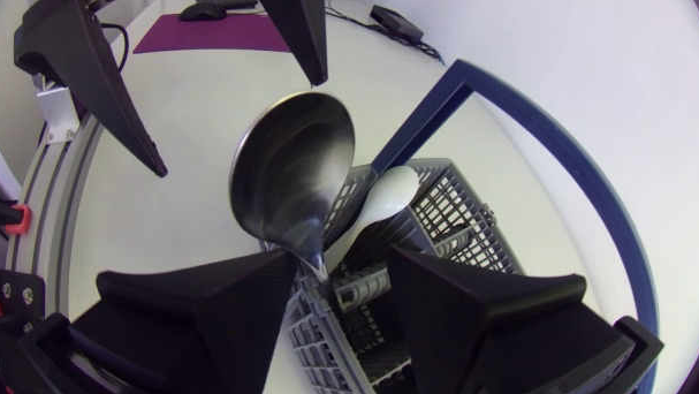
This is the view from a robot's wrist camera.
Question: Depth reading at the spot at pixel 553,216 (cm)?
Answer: The depth is 48.9 centimetres.

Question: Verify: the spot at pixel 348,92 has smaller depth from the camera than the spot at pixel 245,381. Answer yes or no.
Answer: no

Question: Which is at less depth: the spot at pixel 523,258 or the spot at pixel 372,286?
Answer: The spot at pixel 372,286, it seems.

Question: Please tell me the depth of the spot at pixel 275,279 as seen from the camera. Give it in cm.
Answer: Maybe 9.6 centimetres.

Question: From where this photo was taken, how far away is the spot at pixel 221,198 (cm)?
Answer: It's roughly 24.4 centimetres from the lens.

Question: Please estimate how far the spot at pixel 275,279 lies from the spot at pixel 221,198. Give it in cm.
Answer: It's about 18.2 centimetres.

